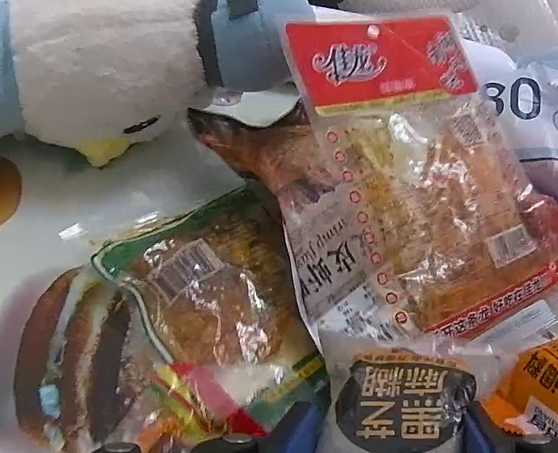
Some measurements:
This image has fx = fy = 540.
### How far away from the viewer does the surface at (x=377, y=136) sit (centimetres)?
Roughly 23 cm

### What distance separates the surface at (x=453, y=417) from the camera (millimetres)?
Roughly 127 mm

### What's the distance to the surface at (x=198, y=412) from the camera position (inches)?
Roughly 7 in

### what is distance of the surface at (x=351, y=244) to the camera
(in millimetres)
Roughly 219 mm

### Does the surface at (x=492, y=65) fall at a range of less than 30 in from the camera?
Yes

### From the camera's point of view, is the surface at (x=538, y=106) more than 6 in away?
Yes

